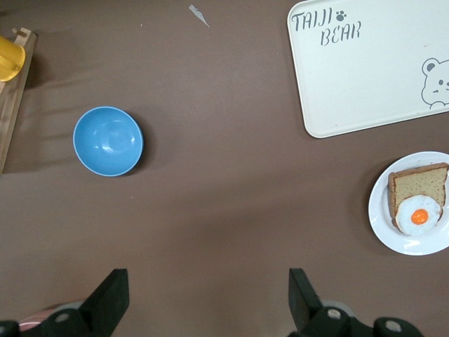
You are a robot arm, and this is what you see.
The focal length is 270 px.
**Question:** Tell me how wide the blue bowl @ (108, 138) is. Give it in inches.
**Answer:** Around 5.2 in across.

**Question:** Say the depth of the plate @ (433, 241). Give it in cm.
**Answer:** About 58.4 cm.

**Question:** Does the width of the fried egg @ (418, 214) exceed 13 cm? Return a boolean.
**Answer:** False

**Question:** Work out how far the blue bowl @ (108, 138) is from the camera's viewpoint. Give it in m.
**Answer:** Estimated at 0.558 m.

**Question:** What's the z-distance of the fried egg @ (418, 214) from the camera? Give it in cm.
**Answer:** Roughly 55.6 cm from the viewpoint.

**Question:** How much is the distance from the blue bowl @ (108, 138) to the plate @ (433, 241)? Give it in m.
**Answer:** About 0.728 m apart.

